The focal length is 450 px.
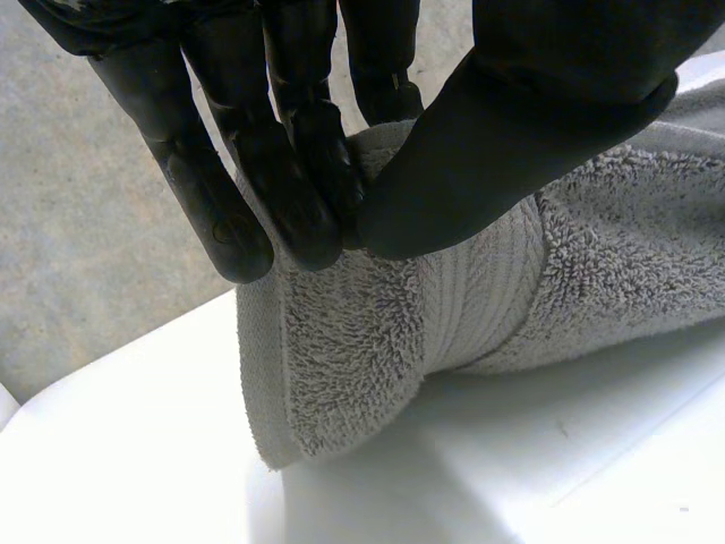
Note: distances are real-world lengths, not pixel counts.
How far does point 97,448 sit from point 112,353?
232mm

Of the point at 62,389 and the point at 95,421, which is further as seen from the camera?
the point at 62,389

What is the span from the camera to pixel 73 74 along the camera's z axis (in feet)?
1.726

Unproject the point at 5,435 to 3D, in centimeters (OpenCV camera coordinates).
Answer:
(-40.3, 18.0, 49.5)

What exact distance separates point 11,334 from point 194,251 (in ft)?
0.802

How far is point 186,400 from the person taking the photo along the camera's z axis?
1.334 feet

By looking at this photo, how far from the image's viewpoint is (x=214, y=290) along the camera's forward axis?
63.4 centimetres

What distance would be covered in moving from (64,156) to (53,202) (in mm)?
57

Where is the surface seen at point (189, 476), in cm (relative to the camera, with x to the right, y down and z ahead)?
(-12.3, 14.2, 31.3)

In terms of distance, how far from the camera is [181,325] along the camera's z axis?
1.904ft

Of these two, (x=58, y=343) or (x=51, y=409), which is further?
(x=58, y=343)

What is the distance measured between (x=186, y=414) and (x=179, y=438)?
3.0cm

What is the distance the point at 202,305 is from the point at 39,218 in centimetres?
22.3

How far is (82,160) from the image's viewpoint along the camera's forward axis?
547mm

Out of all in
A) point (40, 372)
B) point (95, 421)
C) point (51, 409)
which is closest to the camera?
point (95, 421)

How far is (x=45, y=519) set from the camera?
33.7 centimetres

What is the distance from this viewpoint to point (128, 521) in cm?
29.9

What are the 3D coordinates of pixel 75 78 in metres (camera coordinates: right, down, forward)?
(-0.346, -0.236, 0.528)

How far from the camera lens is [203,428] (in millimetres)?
356

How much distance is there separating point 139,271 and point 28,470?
26.5 cm

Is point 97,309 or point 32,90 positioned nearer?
point 32,90

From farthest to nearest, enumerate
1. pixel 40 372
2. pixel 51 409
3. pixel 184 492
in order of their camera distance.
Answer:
1. pixel 40 372
2. pixel 51 409
3. pixel 184 492

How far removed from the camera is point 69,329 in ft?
1.903
